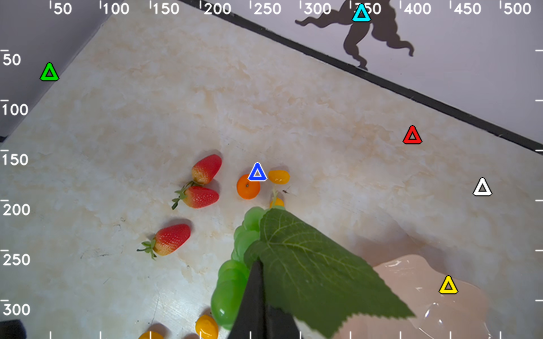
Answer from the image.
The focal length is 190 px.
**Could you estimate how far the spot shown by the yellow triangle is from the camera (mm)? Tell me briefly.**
Roughly 286 mm.

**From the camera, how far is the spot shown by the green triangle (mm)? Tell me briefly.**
It's roughly 417 mm from the lens.

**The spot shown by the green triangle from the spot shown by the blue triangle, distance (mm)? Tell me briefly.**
506 mm or so.

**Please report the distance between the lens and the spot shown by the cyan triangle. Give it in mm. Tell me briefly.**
Approximately 368 mm.

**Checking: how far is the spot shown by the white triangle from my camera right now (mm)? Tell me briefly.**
About 377 mm from the camera.

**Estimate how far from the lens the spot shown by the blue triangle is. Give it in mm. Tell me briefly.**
370 mm.

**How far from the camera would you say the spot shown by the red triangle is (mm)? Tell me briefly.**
Maybe 402 mm.

